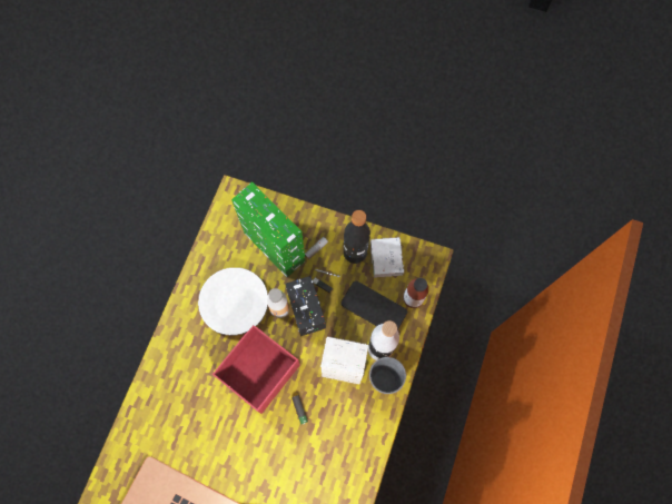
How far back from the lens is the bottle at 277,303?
1.4 m.

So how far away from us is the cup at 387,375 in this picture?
1.4 m.

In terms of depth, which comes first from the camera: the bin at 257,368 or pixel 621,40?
The bin at 257,368.

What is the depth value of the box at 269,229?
1.3 m.

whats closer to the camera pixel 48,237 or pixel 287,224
Pixel 287,224.

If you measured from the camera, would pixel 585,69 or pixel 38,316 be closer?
Pixel 38,316.

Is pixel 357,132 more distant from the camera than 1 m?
Yes.

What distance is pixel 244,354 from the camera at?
1.4 m.

